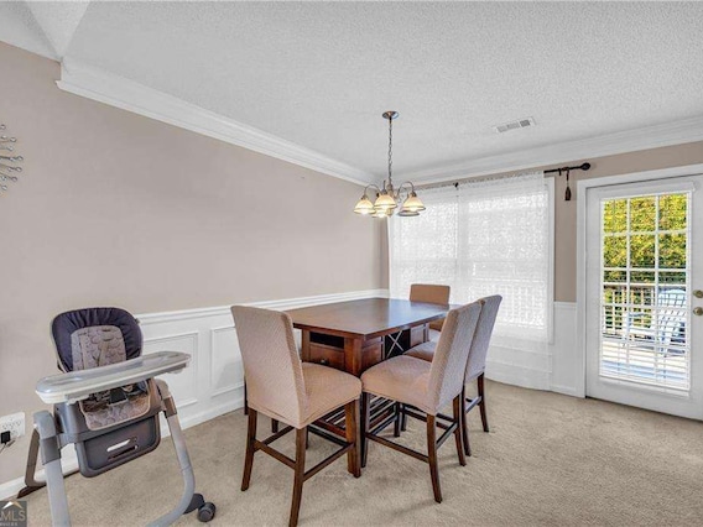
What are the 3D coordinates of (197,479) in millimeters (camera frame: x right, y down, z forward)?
(-902, 1261, 1976)

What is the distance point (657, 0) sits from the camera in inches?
60.6

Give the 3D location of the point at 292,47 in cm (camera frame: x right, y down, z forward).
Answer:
(-32, -117, 185)

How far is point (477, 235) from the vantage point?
3.85 meters

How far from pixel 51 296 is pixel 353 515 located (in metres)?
2.04

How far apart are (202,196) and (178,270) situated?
611mm

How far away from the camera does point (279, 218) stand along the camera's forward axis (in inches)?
130

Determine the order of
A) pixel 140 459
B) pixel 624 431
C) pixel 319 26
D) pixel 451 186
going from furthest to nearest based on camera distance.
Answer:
1. pixel 451 186
2. pixel 624 431
3. pixel 140 459
4. pixel 319 26

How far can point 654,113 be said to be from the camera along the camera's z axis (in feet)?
8.76

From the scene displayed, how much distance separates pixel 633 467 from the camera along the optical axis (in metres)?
2.17

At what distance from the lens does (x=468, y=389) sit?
3.53 meters

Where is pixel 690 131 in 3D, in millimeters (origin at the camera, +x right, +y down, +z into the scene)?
(2724, -1062, 2819)

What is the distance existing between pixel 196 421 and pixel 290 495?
3.81 ft

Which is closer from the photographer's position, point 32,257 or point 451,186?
point 32,257

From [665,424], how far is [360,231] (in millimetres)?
3338

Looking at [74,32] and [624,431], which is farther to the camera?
[624,431]

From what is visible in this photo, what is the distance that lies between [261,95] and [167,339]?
6.11 ft

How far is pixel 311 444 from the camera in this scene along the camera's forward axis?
235cm

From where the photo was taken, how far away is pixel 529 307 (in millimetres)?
3541

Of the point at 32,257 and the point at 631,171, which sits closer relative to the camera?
the point at 32,257

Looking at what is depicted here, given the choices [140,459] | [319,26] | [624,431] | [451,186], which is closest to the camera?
[319,26]

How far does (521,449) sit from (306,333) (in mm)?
1653

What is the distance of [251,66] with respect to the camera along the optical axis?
202 centimetres
